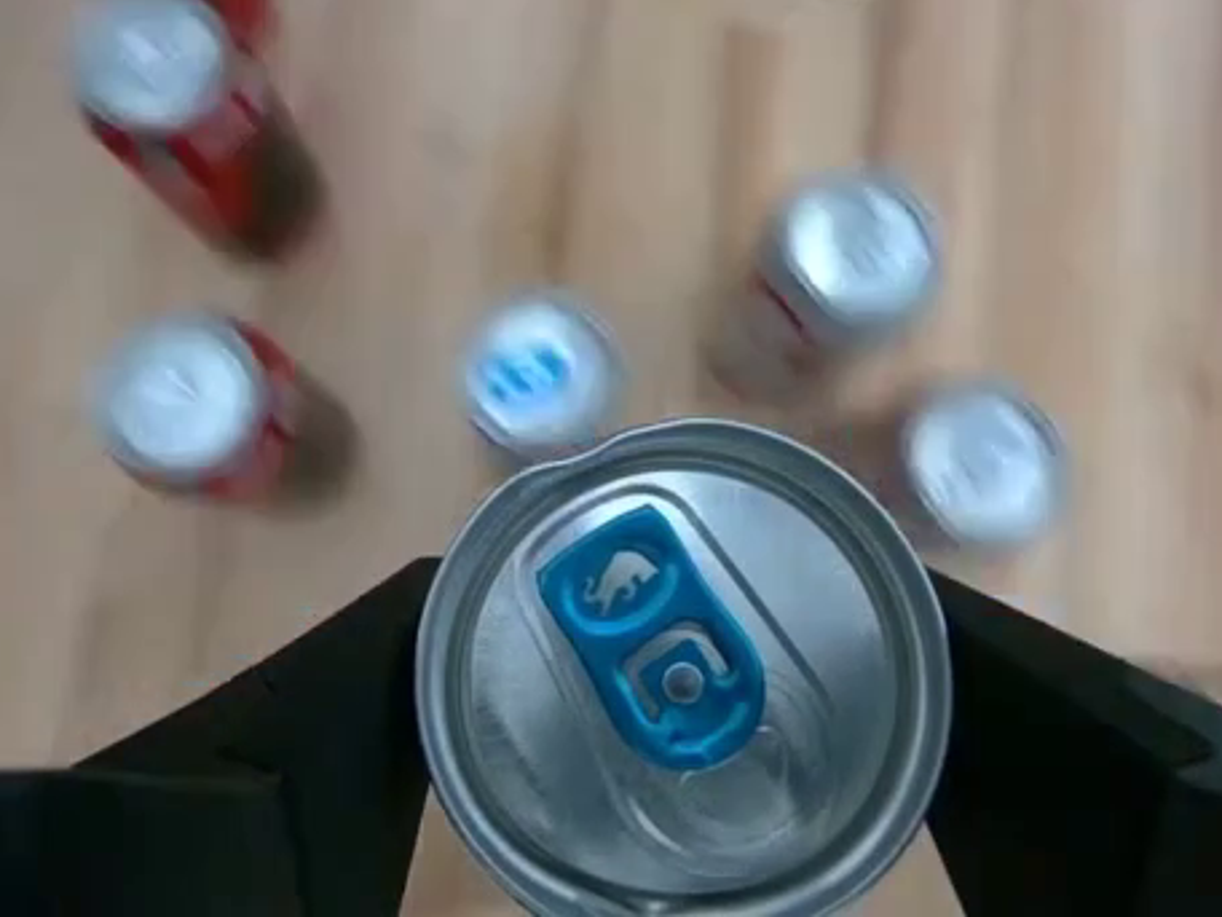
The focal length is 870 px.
For the red can at (186, 113) to end up at the silver can at (687, 677), does it shift right or left?
Answer: right
Is the red can at (186, 113) narrower than 100 mm or not?
Answer: yes
Toward the silver can at (687, 677) in the image: is the red can at (186, 113) moved up or down?
Answer: down
